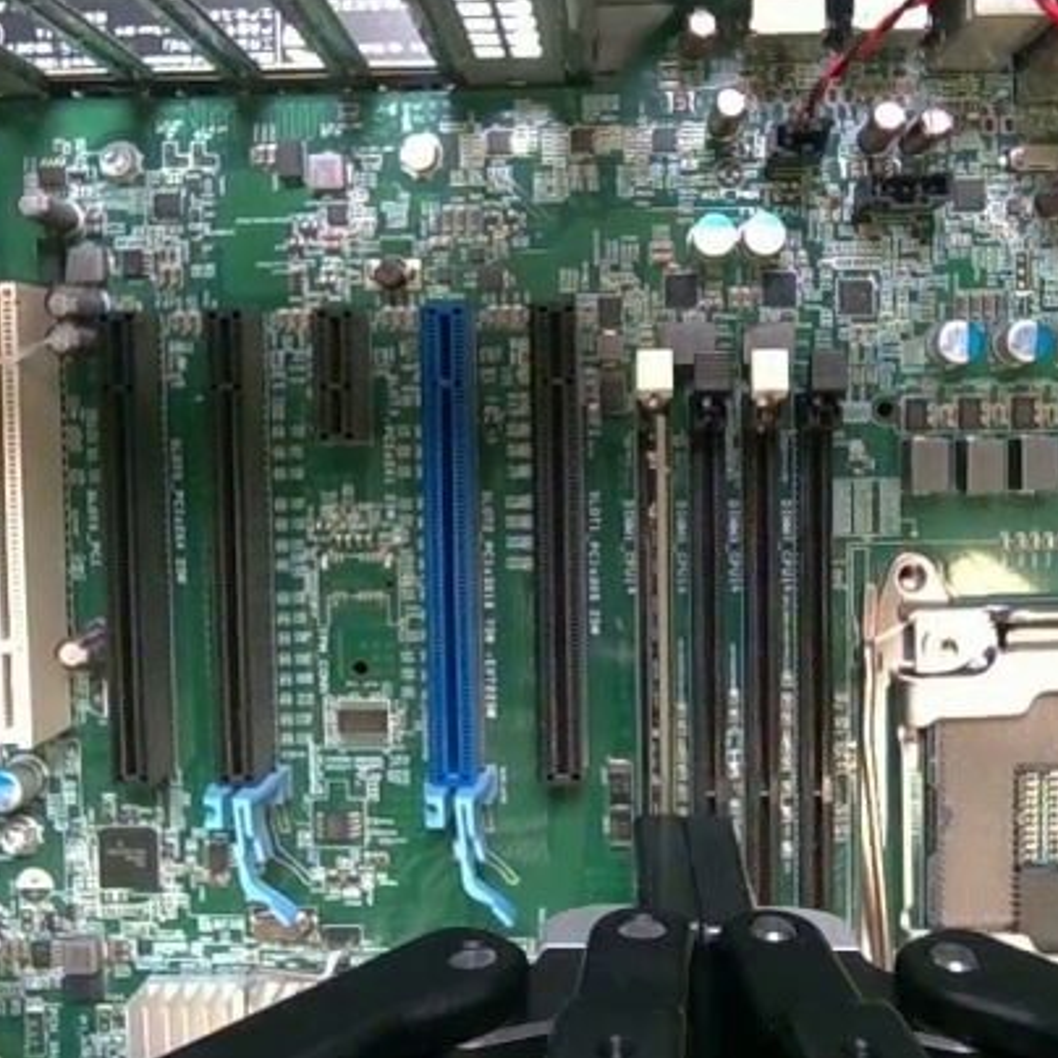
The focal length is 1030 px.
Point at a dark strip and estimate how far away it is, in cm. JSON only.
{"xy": [129, 341], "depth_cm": 19.3}
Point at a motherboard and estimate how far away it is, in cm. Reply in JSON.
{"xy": [428, 488], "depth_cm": 19.6}
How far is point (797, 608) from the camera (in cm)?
19.9
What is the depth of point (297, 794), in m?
0.203
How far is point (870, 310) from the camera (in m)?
0.198
